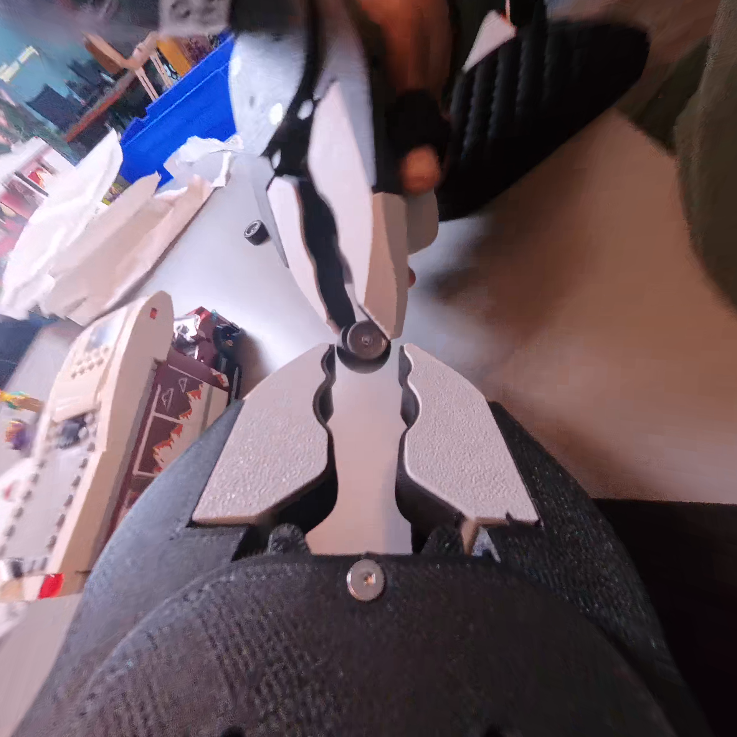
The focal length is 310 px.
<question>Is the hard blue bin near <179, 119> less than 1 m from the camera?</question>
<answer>yes</answer>
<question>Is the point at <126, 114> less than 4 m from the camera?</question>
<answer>yes</answer>
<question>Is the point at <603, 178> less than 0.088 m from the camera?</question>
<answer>no</answer>
